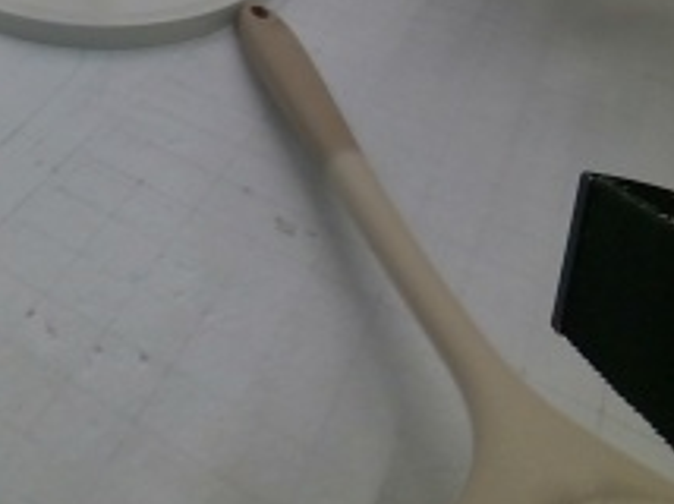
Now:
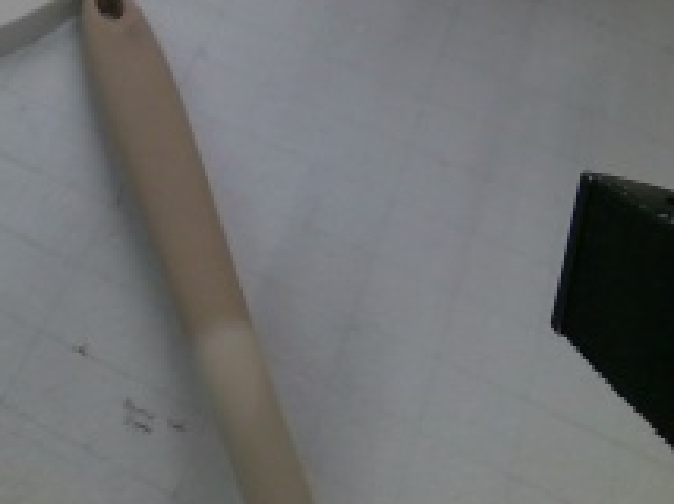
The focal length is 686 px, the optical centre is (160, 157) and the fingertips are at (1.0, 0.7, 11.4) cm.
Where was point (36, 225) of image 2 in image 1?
[213, 125]
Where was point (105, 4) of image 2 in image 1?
[256, 11]
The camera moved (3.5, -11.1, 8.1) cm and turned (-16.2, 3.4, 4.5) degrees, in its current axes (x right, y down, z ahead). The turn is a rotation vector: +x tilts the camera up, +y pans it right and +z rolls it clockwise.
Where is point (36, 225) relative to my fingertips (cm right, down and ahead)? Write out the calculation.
Match in image 1: (213, 125)
Lens distortion: small
Corrected for the turn = (213, 125) rotated by (16.2, -3.4, -4.5) degrees = (163, -80)
Parallax in y = -80 - 225 = -305 px
Pixels from centre = -80 - 157 = -237 px
Depth = (focal length · move down - pixels from centre · move ahead) / parallax = (686 · (-11.1) - (-237) · 8.1) / (-305) = (-7614.6 - (-1919.7)) / (-305) = -5694.9 / (-305) = 18.7 cm
Right of the camera = (x - centre x) · depth / focal length = (36 - 160) · 18.7 / 686 = -3.4 cm
Down from the camera = (y - centre y) · depth / focal length = (225 - 157) · 18.7 / 686 = 1.9 cm
Offset = (right, down, depth) - fingertips = (-3.4, 1.9, 18.7) - (1.0, 0.7, 11.4) = (-4.4, 1.2, 7.3) cm
Between the fingers? no
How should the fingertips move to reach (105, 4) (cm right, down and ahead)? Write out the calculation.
Match in image 1: (256, 11)
Lens distortion: small
Corrected for the turn = (256, 11) rotated by (16.2, -3.4, -4.5) degrees = (202, -216)
Parallax in y = -216 - 4 = -220 px
Pixels from centre = -216 - 157 = -373 px
Depth = (focal length · move down - pixels from centre · move ahead) / parallax = (686 · (-11.1) - (-373) · 8.1) / (-220) = (-7614.6 - (-3021.3)) / (-220) = -4593.3 / (-220) = 20.9 cm
Right of the camera = (x - centre x) · depth / focal length = (105 - 160) · 20.9 / 686 = -1.7 cm
Down from the camera = (y - centre y) · depth / focal length = (4 - 157) · 20.9 / 686 = -4.7 cm
Offset = (right, down, depth) - fingertips = (-1.7, -4.7, 20.9) - (1.0, 0.7, 11.4) = (-2.7, -5.4, 9.5) cm
Between the fingers? no
